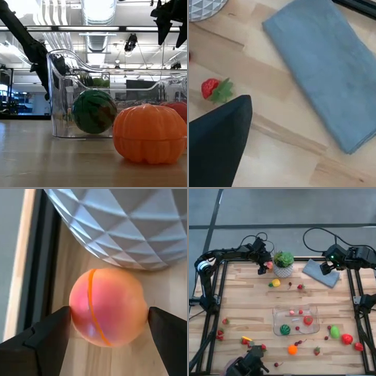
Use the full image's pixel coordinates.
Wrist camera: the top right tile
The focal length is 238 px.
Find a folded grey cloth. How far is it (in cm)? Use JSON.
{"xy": [334, 77], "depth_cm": 36.4}
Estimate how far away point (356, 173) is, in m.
0.343
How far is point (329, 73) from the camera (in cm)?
36.4
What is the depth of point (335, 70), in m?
0.366
